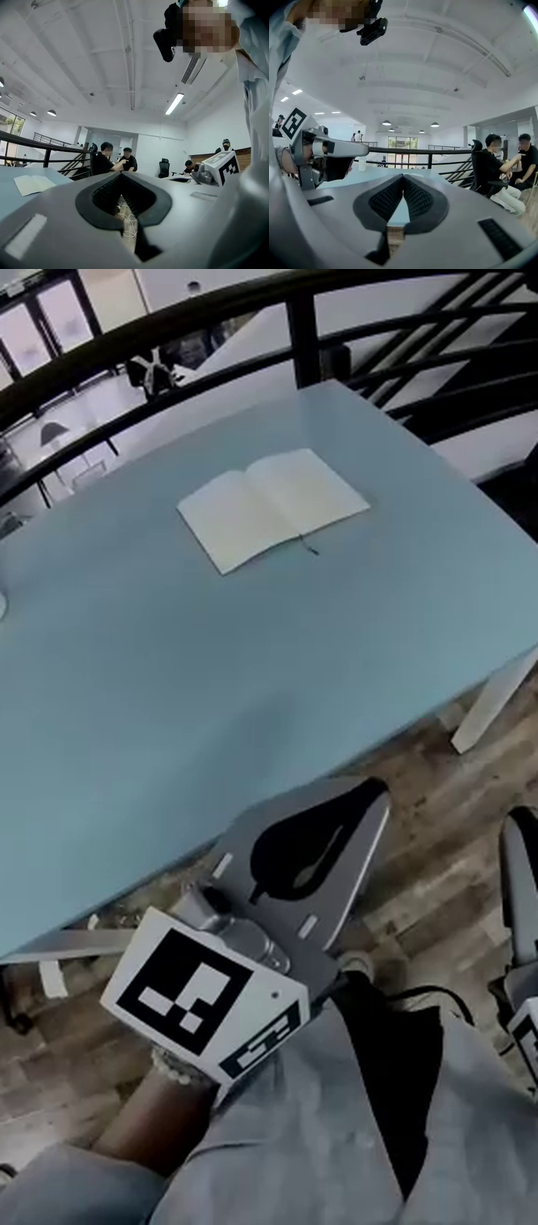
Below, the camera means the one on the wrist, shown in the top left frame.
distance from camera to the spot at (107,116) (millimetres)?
4067 mm
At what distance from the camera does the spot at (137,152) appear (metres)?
3.707 m
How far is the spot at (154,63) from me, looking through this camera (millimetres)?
1789 mm
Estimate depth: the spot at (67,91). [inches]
117.0 in
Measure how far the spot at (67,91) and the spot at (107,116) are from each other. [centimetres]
270.5 cm
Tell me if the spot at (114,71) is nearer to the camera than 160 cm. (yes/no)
no
